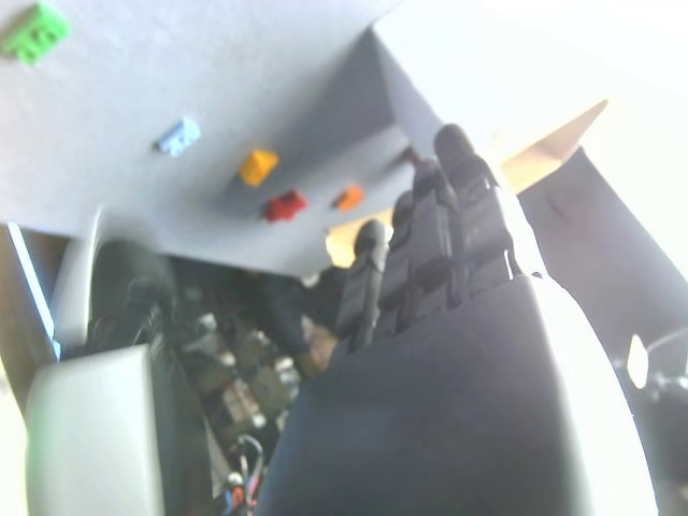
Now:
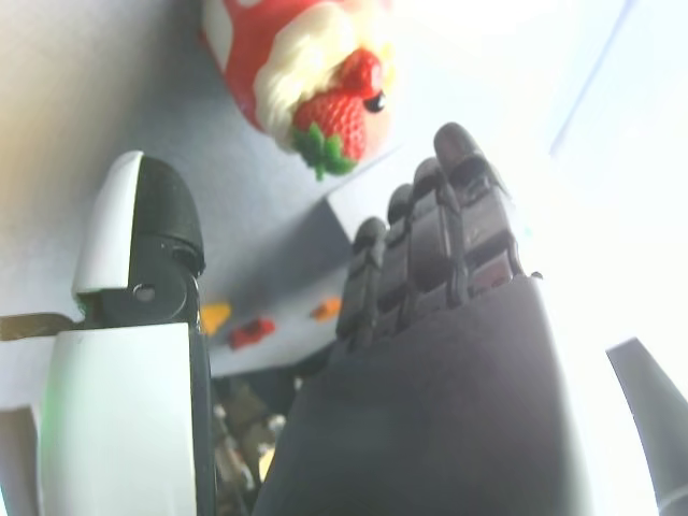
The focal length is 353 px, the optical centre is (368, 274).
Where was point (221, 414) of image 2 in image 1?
[229, 360]
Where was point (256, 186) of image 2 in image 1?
out of view
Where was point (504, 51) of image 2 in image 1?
out of view
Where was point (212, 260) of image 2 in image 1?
[275, 82]
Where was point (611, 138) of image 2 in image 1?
out of view
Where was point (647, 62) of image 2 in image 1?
out of view
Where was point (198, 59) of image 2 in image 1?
out of view
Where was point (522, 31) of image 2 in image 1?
out of view
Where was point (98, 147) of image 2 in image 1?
out of view
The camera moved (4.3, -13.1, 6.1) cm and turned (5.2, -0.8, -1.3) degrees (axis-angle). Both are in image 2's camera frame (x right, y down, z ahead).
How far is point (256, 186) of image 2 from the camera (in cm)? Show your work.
Same point in image 1: out of view, so can't triangulate
Depth ≈ 21.6 cm
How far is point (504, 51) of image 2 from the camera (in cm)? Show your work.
Same point in image 1: out of view, so can't triangulate
Depth ≈ 22.6 cm
